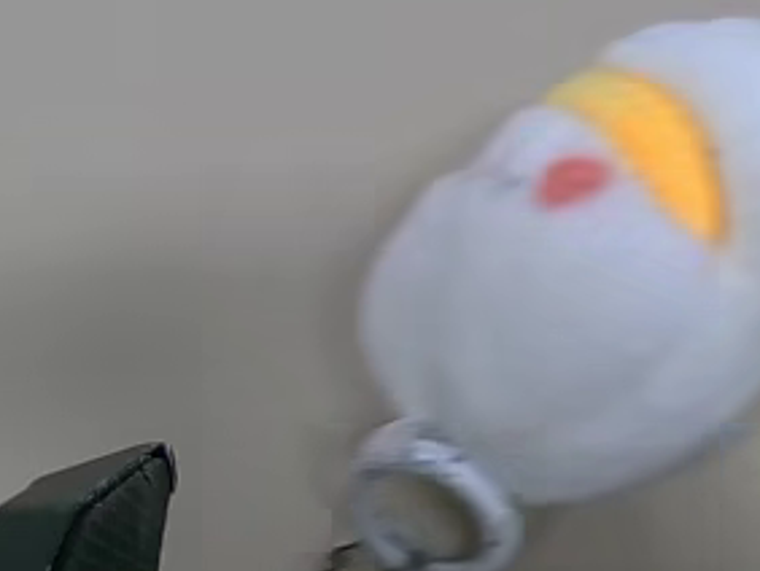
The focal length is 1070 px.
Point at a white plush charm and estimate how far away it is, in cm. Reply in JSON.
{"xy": [672, 224], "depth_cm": 11.9}
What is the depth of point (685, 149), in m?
0.123
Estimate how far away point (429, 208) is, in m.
0.140
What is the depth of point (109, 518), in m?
0.084
